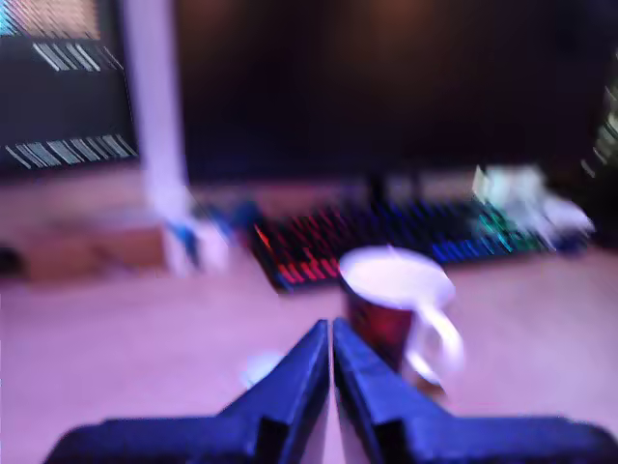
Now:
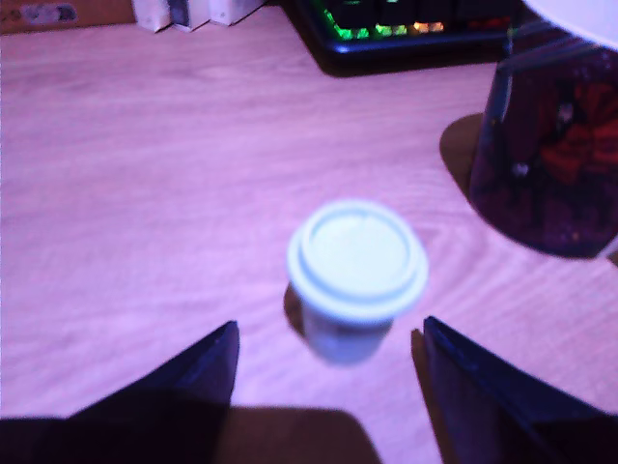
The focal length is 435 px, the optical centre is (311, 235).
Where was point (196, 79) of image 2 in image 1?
[206, 301]
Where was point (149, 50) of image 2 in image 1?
[179, 284]
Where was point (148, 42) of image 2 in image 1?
[178, 279]
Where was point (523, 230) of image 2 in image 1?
hidden
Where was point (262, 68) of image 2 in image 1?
[242, 292]
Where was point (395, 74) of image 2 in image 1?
[317, 293]
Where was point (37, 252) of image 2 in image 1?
[129, 394]
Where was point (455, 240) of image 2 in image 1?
hidden
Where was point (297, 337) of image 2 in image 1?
hidden
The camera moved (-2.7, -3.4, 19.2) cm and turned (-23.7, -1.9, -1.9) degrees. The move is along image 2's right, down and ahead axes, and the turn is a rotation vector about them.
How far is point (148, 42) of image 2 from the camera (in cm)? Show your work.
Same point in image 1: (178, 279)
Lens distortion: small
Without the rotation = (178, 279) rotated by (23.7, 1.9, 1.9) degrees = (190, 90)
Shift in y = 90 − 42 = 48 px
Pixels from centre = 90 − 235 = -145 px
Depth = (focal length × move down − pixels from centre × move ahead) ÷ shift = (435 × (-3.4) − (-145) × 19.2) ÷ 48 = (-1479 − (-2784)) ÷ 48 = 1305 ÷ 48 = 27.2 cm
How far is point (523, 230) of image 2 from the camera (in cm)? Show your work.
Same point in image 1: hidden, so can't triangulate
Depth ≈ 16.7 cm
